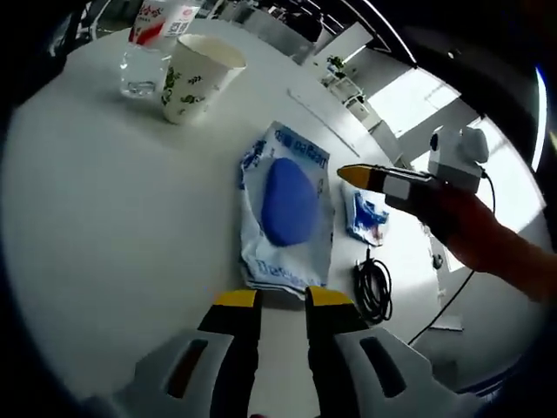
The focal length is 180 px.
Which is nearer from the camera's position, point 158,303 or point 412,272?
point 158,303

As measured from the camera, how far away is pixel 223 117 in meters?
0.195

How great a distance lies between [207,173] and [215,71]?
0.088 metres

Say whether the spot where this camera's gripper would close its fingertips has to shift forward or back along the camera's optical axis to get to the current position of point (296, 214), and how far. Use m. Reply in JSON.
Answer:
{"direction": "forward", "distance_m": 0.066}

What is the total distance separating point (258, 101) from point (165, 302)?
30.1 centimetres

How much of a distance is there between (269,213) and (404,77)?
16.529 ft

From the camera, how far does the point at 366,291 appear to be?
219 millimetres

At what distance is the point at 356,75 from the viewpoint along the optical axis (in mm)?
4064

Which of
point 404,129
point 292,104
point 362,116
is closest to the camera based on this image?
point 292,104

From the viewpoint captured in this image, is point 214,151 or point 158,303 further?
point 214,151

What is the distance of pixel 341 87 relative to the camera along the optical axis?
102.97 inches

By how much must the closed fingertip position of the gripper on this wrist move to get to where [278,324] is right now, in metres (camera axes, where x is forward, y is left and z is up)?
(0.005, 0.002, -0.045)

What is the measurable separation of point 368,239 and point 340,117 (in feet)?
1.705

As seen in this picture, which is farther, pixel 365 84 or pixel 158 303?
pixel 365 84

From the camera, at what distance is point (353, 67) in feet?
13.577

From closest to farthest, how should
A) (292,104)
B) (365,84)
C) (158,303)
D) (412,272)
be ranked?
(158,303) → (292,104) → (412,272) → (365,84)

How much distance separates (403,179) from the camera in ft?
0.541

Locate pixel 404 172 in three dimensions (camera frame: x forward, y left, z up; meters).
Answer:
(0.197, -0.154, 0.045)

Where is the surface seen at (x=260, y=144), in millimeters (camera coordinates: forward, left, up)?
(201, 27, 73)

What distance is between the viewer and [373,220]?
320mm

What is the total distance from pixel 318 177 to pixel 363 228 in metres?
0.133

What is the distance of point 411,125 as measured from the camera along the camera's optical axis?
2.530m

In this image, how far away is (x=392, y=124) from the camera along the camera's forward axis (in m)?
2.861

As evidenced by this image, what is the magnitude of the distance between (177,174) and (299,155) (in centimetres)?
16.3

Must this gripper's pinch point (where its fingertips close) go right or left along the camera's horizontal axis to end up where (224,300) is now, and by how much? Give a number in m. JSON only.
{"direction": "left", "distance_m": 0.028}

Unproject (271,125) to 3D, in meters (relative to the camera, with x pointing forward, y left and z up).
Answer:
(0.228, 0.017, 0.109)

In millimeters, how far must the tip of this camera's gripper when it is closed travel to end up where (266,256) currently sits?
27
